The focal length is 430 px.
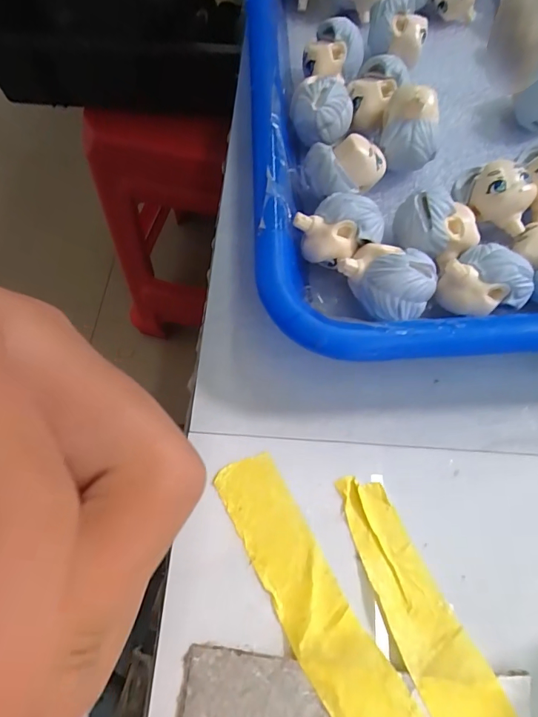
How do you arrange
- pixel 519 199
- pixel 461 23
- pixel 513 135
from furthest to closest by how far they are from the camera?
pixel 461 23 > pixel 513 135 > pixel 519 199

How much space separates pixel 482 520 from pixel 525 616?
0.087 ft

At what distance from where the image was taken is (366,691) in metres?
0.11

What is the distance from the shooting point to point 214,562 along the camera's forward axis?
5.06 inches

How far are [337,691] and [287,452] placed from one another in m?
0.06

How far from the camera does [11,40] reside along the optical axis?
539mm

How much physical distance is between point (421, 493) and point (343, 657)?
5.1cm

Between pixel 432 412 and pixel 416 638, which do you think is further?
pixel 432 412

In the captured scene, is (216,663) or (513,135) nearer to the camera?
(216,663)

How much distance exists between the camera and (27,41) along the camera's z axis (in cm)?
54.5

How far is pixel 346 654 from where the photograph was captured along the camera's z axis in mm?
116

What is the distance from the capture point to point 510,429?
143mm

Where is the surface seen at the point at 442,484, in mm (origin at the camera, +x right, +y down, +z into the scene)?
(55, 40, 136)

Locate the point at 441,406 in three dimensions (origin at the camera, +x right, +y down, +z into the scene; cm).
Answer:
(5.8, 1.6, 14.5)

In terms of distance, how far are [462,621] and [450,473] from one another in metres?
0.04

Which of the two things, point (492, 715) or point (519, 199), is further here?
point (519, 199)

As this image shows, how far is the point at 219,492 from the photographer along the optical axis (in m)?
0.14

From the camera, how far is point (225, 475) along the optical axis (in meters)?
0.14

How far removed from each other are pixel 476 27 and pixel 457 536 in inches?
9.21

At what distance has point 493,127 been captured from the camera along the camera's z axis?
18.4 centimetres

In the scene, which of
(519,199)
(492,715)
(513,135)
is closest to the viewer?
(492,715)

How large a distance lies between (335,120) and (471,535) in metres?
0.15

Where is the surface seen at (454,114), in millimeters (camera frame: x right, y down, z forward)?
(80, -105, 185)
